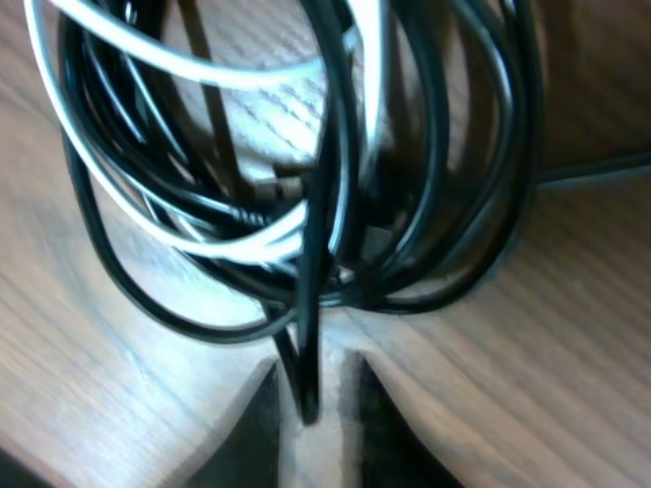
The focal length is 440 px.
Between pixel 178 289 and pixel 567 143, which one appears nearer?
pixel 567 143

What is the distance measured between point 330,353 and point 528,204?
0.231 feet

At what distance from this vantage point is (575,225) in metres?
0.099

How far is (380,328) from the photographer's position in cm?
12.5

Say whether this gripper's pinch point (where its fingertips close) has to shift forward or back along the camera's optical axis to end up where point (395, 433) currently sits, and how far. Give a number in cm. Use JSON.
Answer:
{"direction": "back", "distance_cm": 3.2}

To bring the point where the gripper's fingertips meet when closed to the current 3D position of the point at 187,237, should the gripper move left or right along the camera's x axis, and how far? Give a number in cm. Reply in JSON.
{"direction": "left", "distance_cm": 3.2}

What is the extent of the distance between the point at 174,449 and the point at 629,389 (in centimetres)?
16.1

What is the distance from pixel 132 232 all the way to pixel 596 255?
12.7 cm

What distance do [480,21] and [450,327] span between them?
2.88 inches

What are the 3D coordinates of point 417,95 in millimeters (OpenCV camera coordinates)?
(20, -32, 95)

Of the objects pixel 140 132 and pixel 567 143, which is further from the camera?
pixel 140 132

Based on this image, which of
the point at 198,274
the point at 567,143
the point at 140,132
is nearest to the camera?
the point at 567,143

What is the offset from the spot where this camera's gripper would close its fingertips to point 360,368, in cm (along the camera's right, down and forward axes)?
(1.4, 0.3, 3.8)

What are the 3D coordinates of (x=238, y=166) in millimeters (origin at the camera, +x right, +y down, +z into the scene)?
(-23, -21, 116)

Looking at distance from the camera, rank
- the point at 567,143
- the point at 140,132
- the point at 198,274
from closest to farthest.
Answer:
the point at 567,143, the point at 140,132, the point at 198,274

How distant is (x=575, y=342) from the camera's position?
0.110m

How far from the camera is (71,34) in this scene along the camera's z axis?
0.340 feet

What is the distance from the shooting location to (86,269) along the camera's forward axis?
5.89 inches

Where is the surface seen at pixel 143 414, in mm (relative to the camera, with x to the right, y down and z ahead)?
(-74, 69, 175)

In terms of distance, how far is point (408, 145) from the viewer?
0.100 m

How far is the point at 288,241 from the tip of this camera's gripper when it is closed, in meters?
0.036

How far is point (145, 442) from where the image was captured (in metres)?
0.183

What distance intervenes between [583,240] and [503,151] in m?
0.029

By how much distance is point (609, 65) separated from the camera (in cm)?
8.5

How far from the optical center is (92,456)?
7.93 inches

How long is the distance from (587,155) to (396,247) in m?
0.043
